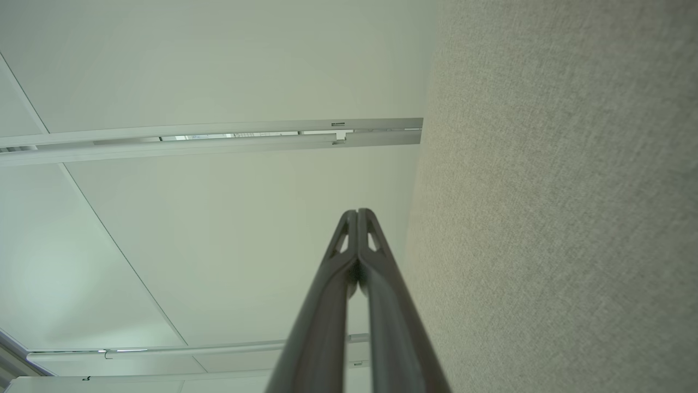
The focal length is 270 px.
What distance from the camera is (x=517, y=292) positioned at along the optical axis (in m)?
0.190

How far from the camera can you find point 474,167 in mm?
241

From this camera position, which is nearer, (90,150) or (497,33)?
(497,33)

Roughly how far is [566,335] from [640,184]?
0.311 feet

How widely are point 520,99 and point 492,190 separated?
7.0 cm

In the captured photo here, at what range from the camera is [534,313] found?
17.4 cm

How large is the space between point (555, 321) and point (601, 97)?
0.416ft

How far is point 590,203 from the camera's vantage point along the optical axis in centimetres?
13.3

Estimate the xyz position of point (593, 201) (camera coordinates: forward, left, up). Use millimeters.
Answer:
(131, -122, -4)

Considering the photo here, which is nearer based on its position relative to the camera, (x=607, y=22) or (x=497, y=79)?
(x=607, y=22)

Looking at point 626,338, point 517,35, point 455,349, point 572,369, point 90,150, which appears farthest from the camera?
point 90,150

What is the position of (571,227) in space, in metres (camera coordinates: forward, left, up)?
(0.144, -0.122, -0.019)

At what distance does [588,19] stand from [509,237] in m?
0.137

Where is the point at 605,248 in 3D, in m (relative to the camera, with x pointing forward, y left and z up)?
(0.126, -0.124, -0.026)

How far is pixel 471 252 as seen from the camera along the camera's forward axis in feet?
0.824

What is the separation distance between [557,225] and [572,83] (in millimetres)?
79

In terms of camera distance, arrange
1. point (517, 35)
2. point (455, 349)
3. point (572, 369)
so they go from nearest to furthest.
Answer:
point (572, 369) < point (517, 35) < point (455, 349)

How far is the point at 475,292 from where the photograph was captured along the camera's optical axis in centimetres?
24.6

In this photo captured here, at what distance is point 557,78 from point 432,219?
0.748 feet

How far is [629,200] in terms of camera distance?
0.115 metres

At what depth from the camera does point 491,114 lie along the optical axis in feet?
0.708

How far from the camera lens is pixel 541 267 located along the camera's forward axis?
0.167m

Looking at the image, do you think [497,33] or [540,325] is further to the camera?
[497,33]
